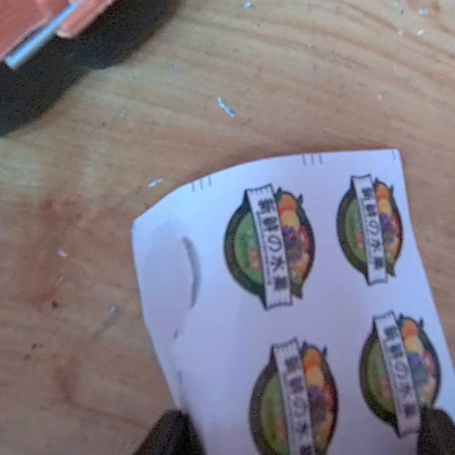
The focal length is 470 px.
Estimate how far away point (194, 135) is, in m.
0.118
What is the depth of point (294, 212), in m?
0.095
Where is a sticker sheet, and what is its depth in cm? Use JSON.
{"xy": [291, 318], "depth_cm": 8.8}
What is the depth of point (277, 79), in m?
0.124
